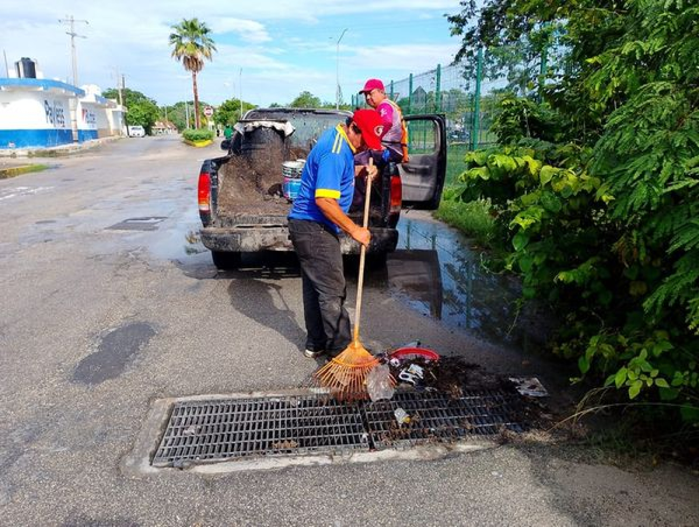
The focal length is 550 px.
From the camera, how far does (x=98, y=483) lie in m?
2.75

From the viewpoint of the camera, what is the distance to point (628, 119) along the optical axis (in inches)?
97.9

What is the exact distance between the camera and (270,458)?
117 inches

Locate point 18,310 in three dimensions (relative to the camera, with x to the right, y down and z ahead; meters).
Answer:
(-3.13, 0.45, 5.24)

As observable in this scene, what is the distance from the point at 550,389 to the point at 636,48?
2.15m

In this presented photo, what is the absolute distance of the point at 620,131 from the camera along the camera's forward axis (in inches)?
98.3

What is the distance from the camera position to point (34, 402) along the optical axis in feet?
11.7

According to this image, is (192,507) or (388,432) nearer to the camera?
(192,507)

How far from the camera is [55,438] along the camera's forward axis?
315cm

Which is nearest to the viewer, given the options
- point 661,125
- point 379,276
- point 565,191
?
point 661,125

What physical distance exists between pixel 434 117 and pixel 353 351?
353 centimetres

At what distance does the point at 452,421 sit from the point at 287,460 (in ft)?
3.38

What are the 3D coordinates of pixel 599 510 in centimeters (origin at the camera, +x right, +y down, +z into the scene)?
(115, 114, 256)

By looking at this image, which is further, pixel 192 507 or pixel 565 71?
pixel 565 71

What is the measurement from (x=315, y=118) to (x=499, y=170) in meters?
4.63

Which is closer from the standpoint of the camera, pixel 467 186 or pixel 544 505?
pixel 544 505

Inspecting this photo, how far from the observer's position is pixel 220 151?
3341 cm

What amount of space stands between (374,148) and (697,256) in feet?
6.83

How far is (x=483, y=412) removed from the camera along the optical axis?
11.3ft

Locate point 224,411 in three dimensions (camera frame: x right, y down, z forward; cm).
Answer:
(-78, 92, 345)

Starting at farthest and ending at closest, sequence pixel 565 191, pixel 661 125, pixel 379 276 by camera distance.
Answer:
pixel 379 276
pixel 565 191
pixel 661 125

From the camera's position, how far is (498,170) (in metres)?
3.24

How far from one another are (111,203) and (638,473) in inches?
479
